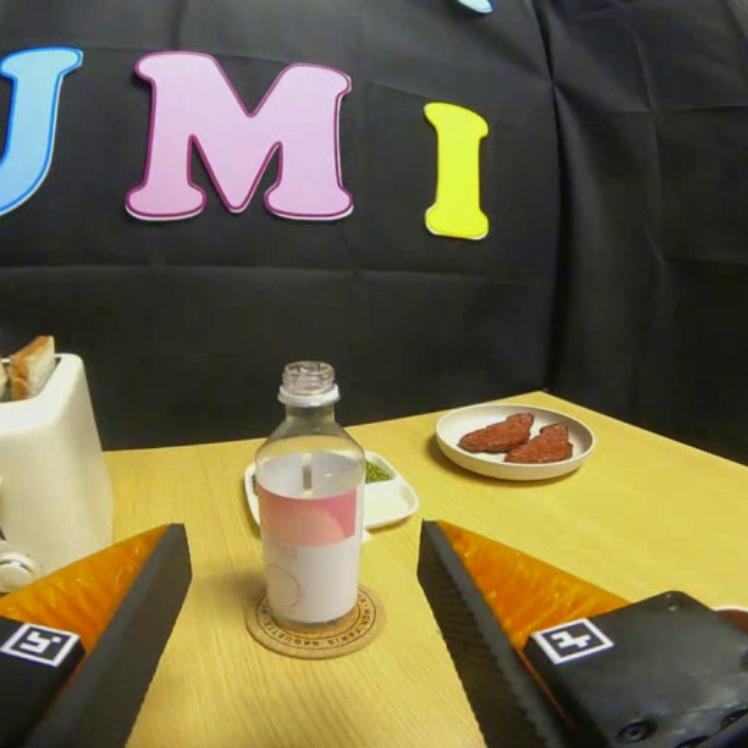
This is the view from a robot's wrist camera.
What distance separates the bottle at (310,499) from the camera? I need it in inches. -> 8.2 inches
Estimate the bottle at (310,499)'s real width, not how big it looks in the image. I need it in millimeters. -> 50 millimeters
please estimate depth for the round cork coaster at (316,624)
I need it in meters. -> 0.235 meters
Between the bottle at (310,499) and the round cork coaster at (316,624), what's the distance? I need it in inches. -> 4.6 inches
